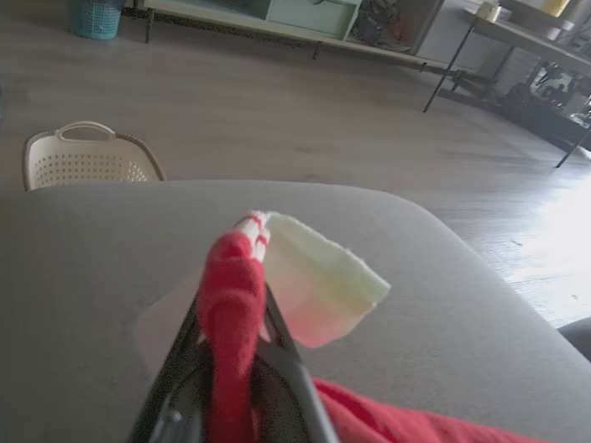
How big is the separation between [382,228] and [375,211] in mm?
40

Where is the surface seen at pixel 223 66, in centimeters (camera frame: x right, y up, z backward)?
(-31.0, 67.5, -179.7)

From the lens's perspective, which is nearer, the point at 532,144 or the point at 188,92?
the point at 188,92

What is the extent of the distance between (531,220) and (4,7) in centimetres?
217.0

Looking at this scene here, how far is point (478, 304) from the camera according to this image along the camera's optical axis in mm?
399

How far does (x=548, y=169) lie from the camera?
2.04 m

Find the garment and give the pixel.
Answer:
(230,339)

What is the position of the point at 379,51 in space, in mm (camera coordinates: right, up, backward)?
(417, 860, -2205)

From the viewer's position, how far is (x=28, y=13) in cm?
156.2

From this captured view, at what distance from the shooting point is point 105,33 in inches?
62.36

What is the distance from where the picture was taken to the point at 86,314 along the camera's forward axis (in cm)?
25.0

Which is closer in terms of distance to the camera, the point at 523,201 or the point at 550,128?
the point at 523,201

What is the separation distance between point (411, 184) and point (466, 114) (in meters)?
1.09

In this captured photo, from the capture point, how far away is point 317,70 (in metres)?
2.14

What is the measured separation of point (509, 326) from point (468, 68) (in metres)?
2.57

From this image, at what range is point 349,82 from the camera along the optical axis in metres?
2.15

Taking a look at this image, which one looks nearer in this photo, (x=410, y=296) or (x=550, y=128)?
(x=410, y=296)

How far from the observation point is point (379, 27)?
2.29 metres
